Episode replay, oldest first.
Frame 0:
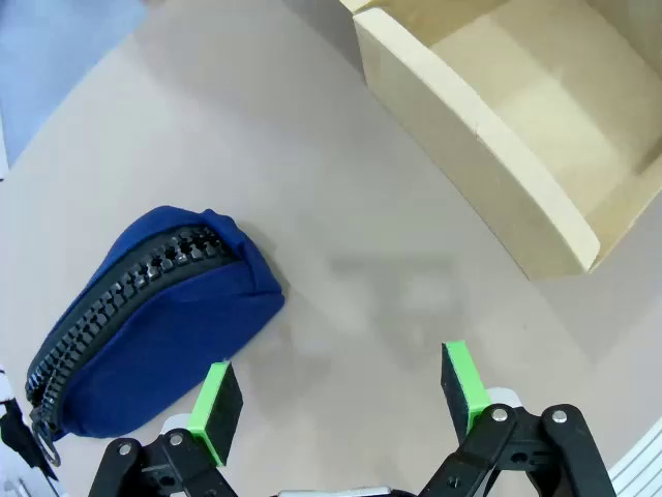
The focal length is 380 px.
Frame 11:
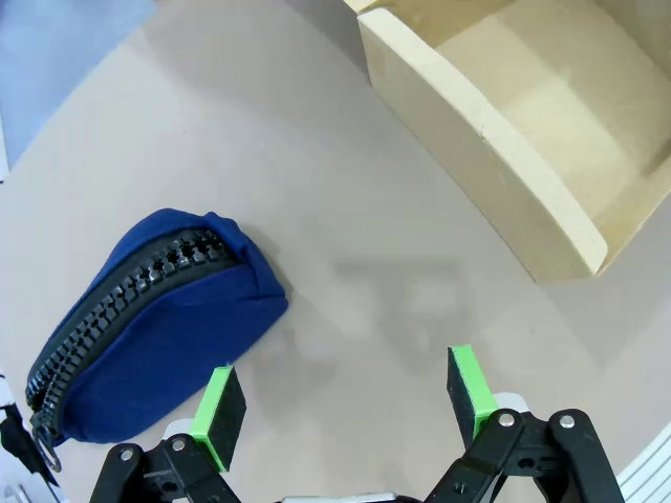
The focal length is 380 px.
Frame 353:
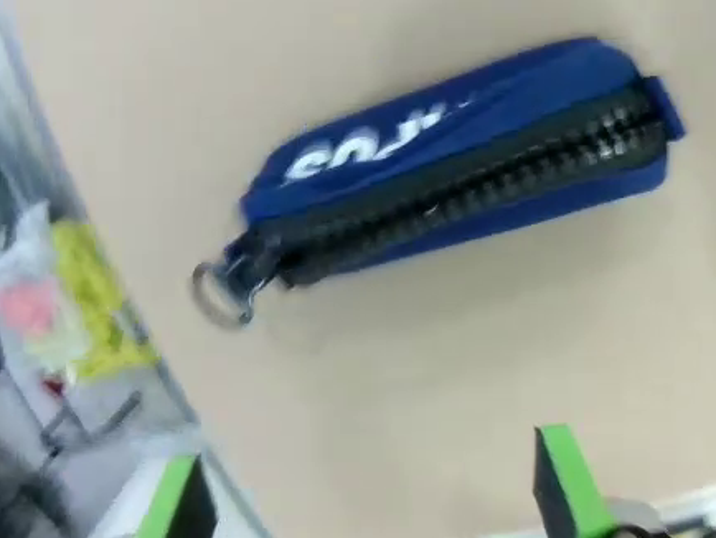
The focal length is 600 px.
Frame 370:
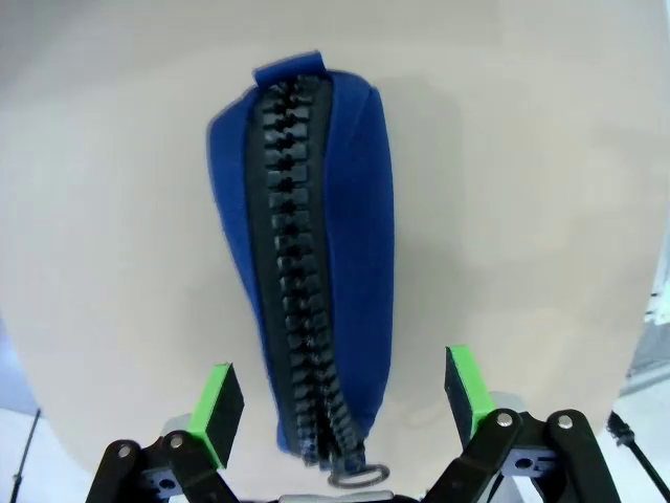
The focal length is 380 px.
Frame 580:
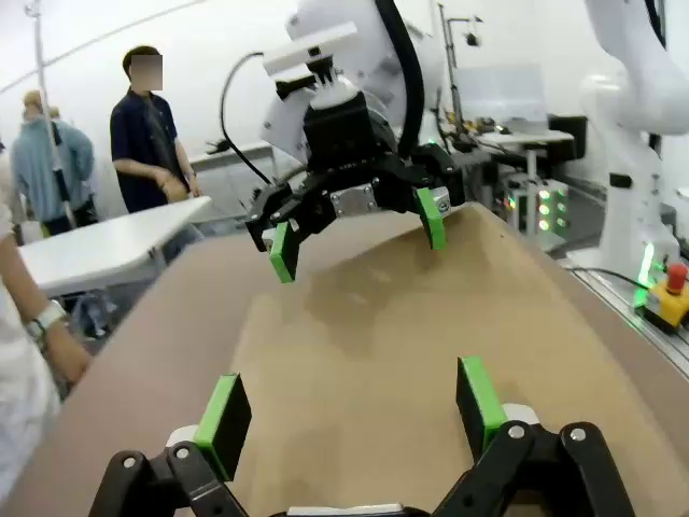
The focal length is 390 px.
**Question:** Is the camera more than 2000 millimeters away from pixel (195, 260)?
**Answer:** no

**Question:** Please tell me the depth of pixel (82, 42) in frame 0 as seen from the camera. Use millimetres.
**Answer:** 348

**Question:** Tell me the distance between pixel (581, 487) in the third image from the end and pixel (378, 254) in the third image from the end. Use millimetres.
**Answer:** 165

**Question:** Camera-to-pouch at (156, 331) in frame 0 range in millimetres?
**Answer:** 188

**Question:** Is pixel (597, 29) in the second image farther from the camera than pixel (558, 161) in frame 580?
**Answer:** no

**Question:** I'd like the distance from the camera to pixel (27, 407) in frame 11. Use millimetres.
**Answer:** 292

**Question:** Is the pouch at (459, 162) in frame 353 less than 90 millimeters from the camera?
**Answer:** no

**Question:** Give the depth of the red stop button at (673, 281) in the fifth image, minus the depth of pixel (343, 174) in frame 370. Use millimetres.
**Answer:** 313

